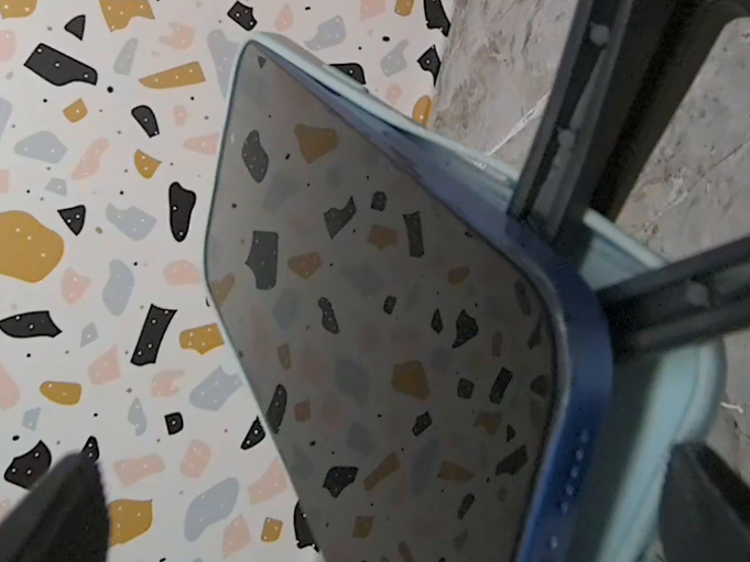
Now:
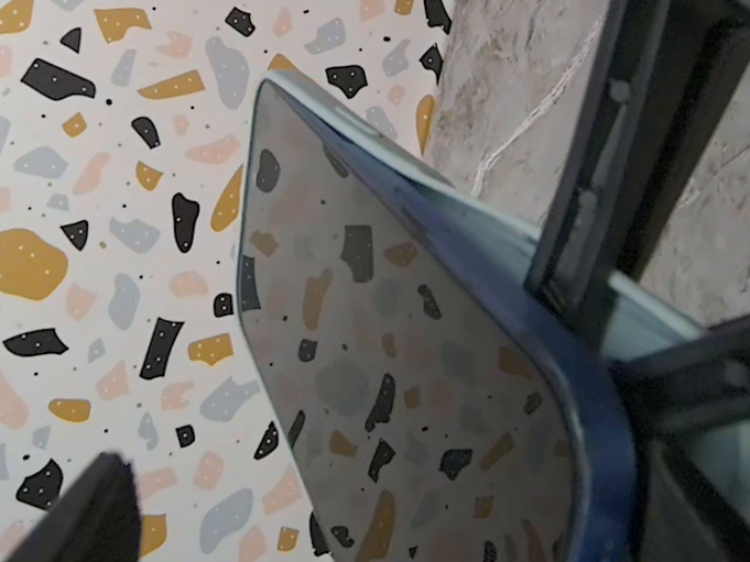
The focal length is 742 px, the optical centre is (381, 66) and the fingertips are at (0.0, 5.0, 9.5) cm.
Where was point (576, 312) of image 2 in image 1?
[553, 239]
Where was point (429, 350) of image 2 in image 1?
[410, 292]
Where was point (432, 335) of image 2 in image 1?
[414, 277]
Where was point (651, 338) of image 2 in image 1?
[623, 272]
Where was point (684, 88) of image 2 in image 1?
[660, 38]
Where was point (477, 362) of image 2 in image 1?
[459, 294]
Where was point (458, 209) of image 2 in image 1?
[444, 155]
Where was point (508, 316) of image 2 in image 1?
[490, 230]
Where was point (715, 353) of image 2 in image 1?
[679, 276]
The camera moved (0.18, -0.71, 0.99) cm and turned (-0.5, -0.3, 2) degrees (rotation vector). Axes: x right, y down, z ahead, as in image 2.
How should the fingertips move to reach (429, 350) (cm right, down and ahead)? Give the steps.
Same point in image 1: (410, 292)
Lens distortion: small
Without the rotation = (410, 292) rotated by (0.5, 0.3, -2) degrees = (422, 284)
Shift in y = 284 - 350 = -66 px
Pixels from centre = 284 - 66 = 218 px
Depth = (focal length * move down - pixels from centre * move ahead) / shift = (742 * (-0.71) - 218 * 0.99) / (-66) = (-526.82 - 215.82) / (-66) = -742.64 / (-66) = 11.3 cm
Right of the camera ~ 0.7 cm
Down from the camera ~ 4.0 cm
Offset = (right, down, depth) - fingertips = (0.7, 4.0, 11.3) - (0.0, 5.0, 9.5) = (0.7, -1.0, 1.8) cm
If I closed now, would that point be between the fingertips? no
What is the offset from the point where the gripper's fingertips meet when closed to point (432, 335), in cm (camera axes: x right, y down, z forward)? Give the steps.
Same point in image 1: (414, 277)
Lens distortion: small
Without the rotation = (414, 277) rotated by (0.5, 0.3, -2) degrees = (425, 269)
Shift in y = 269 - 335 = -66 px
Pixels from centre = 269 - 66 = 203 px
Depth = (focal length * move down - pixels from centre * move ahead) / shift = (742 * (-0.71) - 203 * 0.99) / (-66) = (-526.82 - 200.97) / (-66) = -727.79 / (-66) = 11.0 cm
Right of the camera ~ 0.8 cm
Down from the camera ~ 3.7 cm
Offset = (right, down, depth) - fingertips = (0.8, 3.7, 11.0) - (0.0, 5.0, 9.5) = (0.8, -1.3, 1.5) cm
If I closed now, would that point be between the fingertips? no
